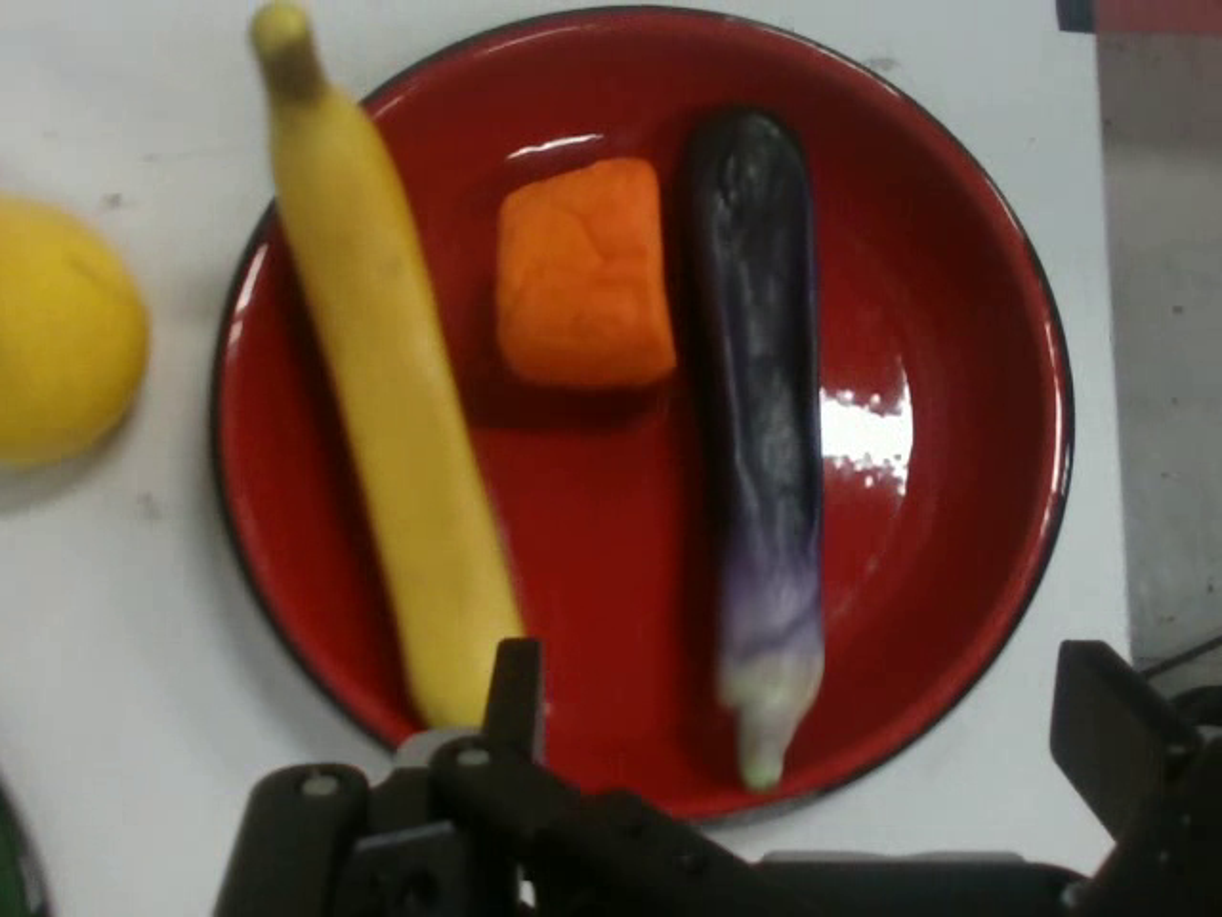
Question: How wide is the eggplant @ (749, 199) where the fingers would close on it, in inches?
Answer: 1.2

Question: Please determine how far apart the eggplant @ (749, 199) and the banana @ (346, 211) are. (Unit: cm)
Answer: 11.4

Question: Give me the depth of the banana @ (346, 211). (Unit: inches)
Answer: 12.4

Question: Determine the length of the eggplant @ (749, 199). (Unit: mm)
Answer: 192

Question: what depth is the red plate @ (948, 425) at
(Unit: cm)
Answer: 35.9

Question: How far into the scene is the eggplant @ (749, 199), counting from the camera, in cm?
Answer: 33.5

